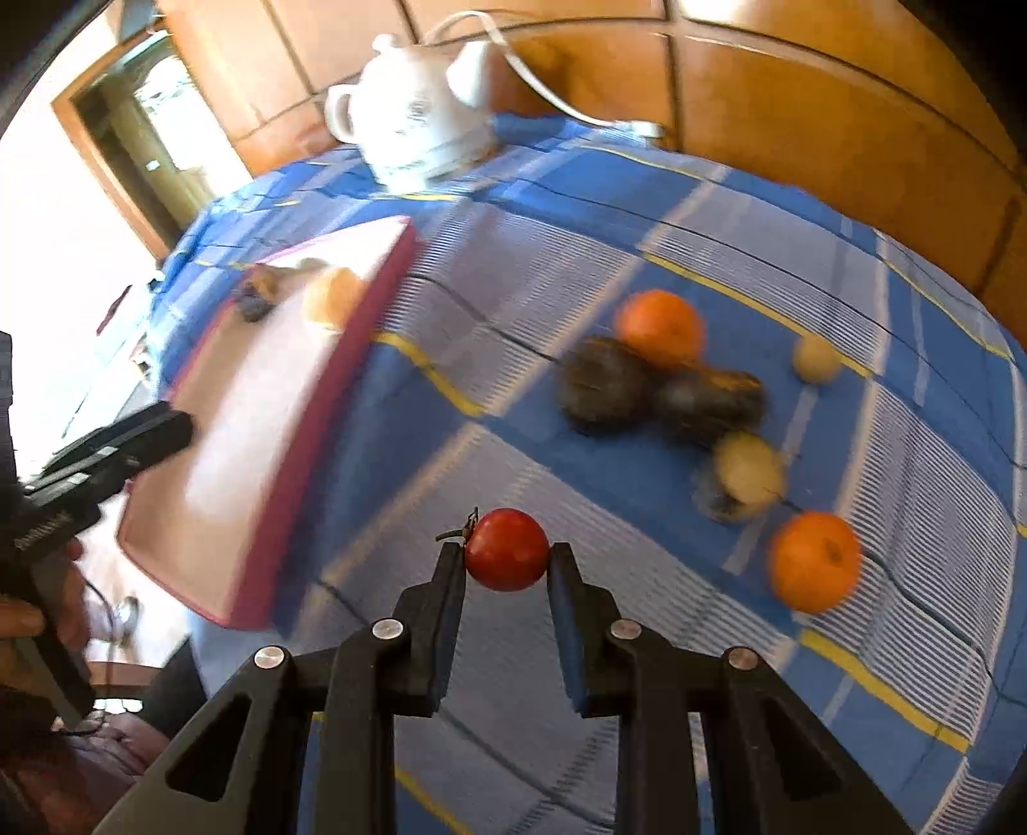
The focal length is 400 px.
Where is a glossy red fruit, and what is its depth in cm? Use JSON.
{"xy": [508, 546], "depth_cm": 11.2}
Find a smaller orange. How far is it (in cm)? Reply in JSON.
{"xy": [814, 552], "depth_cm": 10.3}
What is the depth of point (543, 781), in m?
0.104
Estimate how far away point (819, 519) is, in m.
0.110
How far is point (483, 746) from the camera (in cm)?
11.6
